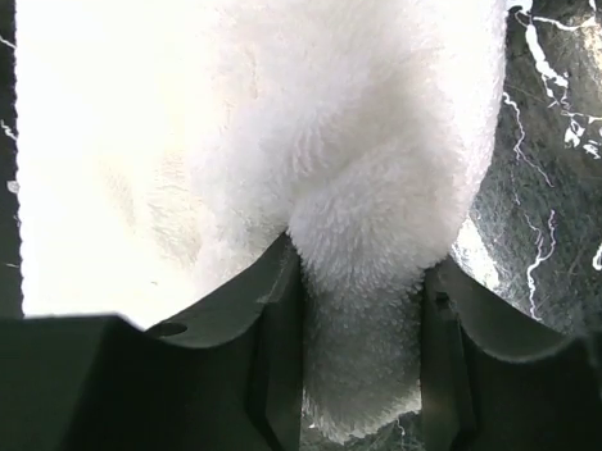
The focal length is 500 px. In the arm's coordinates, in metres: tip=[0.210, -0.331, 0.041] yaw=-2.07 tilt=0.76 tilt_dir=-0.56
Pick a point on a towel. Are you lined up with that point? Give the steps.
Towel: pixel (166, 3)
Spot straight below the gripper: (365, 244)
Offset right in the picture ≈ -0.062 m
Offset up in the picture ≈ 0.072 m
Picture right, in the arm's axes = (cos(yaw), sin(yaw)) = (cos(-2.07), sin(-2.07)) = (-0.479, -0.878)
Picture up, in the arm's axes = (-sin(yaw), cos(yaw)) = (0.878, -0.479)
Move = offset right * picture right + offset up * picture up = -0.062 * (-0.479, -0.878) + 0.072 * (0.878, -0.479) = (0.093, 0.020) m
Goal = tip + move = (0.210, -0.331) + (0.093, 0.020) = (0.303, -0.311) m
Length of the move = sqrt(0.093^2 + 0.020^2) = 0.095 m
Lined up (within 0.02 m)? 0.095 >= 0.02, so no
